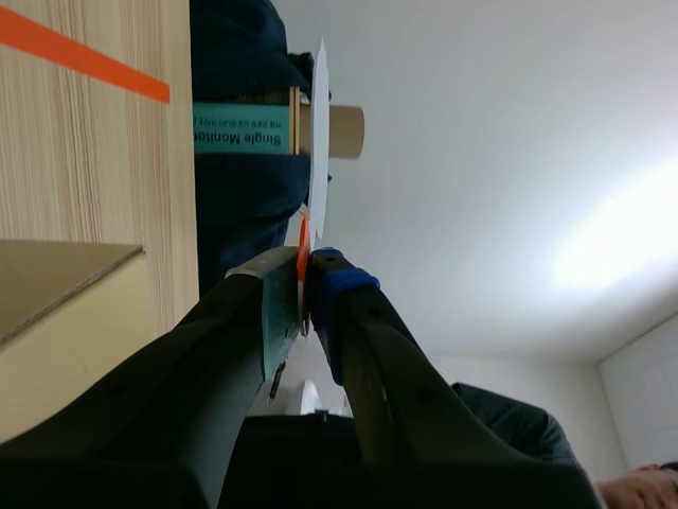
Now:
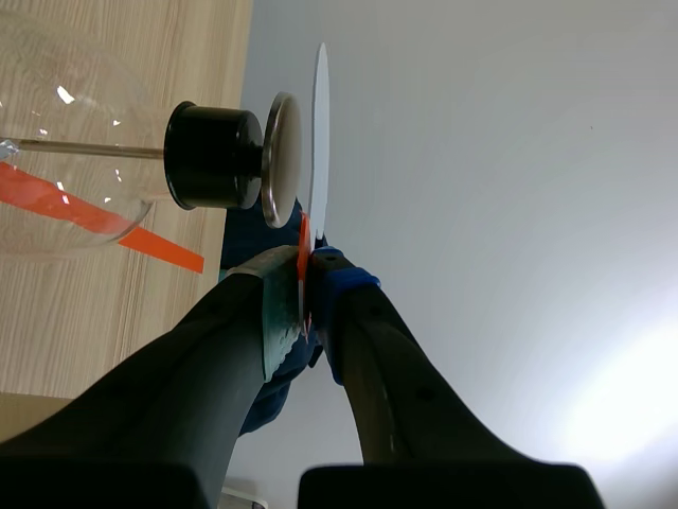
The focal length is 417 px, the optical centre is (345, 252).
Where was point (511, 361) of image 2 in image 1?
[514, 196]
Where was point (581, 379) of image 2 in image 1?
[583, 212]
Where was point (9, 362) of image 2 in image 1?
out of view
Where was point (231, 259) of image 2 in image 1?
[205, 89]
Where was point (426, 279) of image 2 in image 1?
[430, 111]
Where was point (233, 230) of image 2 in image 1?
[203, 53]
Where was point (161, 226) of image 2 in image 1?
[98, 38]
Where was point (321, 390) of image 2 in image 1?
[324, 231]
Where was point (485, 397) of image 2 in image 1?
[486, 232]
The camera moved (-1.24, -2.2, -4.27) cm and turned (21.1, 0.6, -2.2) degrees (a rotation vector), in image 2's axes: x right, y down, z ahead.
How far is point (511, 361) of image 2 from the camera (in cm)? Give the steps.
Same point in image 1: (514, 196)
Lens distortion: small
With the camera's turn undone = (514, 196) rotated by (-21.1, -0.6, 2.2) degrees = (512, 358)
Parallax in y = 358 − 361 = -3 px, too small to triangulate
Depth ≈ 132.7 cm
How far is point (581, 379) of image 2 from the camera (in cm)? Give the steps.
Same point in image 1: (583, 212)
Lens distortion: small
With the camera's turn undone = (583, 212) rotated by (-21.1, -0.6, 2.2) degrees = (584, 378)
Parallax in x = 584 − 581 = 3 px, too small to triangulate
Depth ≈ 133.9 cm
